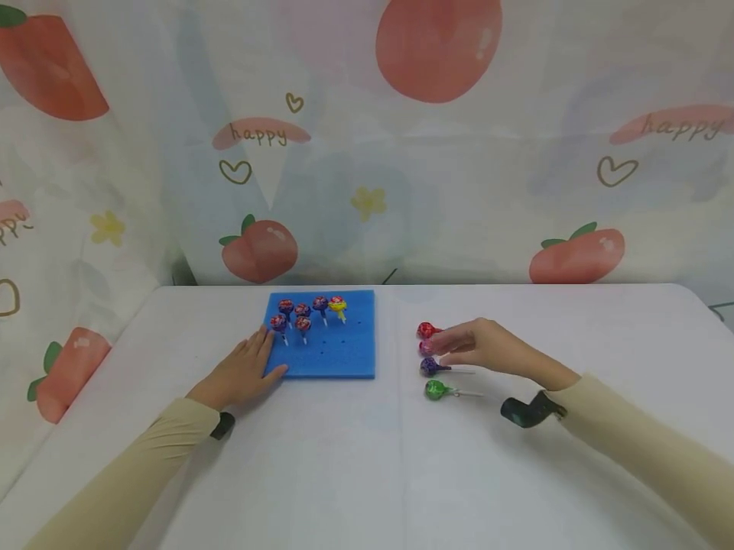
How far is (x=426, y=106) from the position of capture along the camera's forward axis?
1.721ft

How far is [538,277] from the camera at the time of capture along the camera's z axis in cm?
71.3

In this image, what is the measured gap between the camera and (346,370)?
0.550 meters

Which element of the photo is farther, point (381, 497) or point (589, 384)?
point (381, 497)

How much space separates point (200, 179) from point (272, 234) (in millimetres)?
172

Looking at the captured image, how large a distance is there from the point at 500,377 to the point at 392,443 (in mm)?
186

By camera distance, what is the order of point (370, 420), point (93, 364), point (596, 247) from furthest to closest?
point (596, 247) → point (93, 364) → point (370, 420)

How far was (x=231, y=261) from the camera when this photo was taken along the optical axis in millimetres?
721

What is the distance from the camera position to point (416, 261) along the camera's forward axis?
719 millimetres

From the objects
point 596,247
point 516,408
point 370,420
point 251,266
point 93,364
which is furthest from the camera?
point 251,266

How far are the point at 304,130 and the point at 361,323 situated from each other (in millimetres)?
355

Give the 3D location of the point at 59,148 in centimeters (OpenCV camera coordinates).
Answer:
(-46.6, -21.3, 53.5)

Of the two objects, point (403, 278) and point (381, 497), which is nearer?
point (381, 497)

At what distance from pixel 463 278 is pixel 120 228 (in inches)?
25.46

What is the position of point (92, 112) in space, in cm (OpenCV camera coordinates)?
(-43.1, -28.3, 55.7)

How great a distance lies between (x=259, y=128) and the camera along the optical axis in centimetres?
58.0

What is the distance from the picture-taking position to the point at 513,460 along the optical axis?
45.0 cm

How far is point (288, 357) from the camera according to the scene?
1.831 ft

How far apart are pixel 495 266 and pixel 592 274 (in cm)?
18.7

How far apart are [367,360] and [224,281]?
382 millimetres

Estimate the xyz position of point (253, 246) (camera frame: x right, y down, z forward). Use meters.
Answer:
(-0.226, -0.064, 0.721)

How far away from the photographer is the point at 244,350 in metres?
0.554
